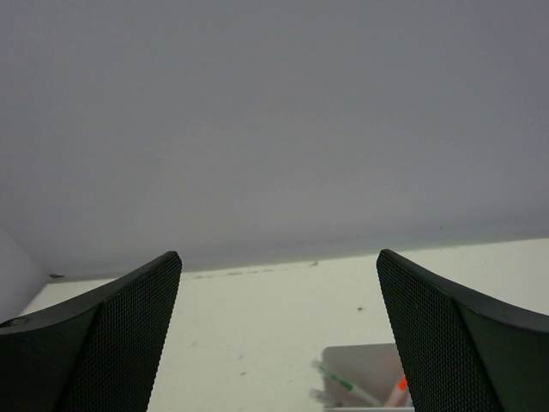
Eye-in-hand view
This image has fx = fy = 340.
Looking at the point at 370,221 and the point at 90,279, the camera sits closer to the point at 370,221.
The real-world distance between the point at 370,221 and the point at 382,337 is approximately eight inches.
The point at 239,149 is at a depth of twenty-one inches.
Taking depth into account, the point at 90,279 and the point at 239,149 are twenty inches apart.
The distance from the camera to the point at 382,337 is eighteen inches.
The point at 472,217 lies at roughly twenty-two inches from the camera.
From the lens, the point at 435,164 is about twenty inches away.
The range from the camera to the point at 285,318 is twenty-one inches.
